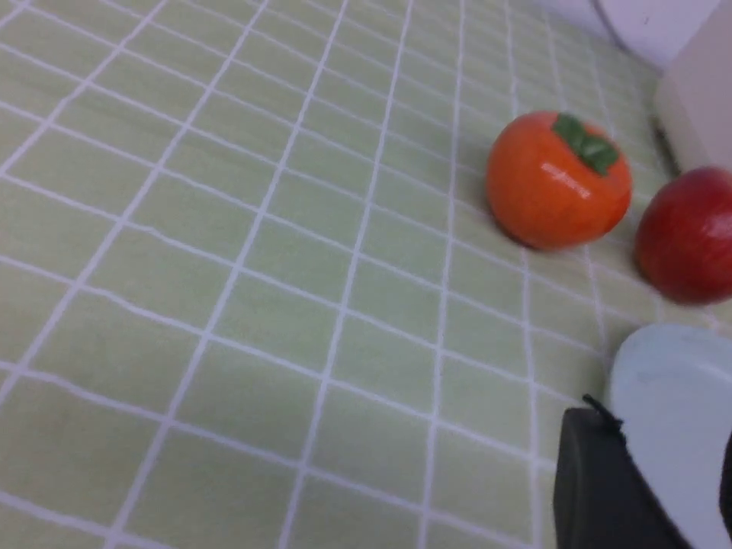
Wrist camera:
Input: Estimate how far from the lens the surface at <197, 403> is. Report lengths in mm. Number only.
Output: 226
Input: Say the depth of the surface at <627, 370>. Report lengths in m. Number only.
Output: 0.329
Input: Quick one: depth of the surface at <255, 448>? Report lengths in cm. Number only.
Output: 22.3
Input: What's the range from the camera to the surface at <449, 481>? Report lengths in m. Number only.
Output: 0.247
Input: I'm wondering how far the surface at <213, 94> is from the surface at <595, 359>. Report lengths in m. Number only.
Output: 0.233
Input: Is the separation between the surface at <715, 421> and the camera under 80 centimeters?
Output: Yep.
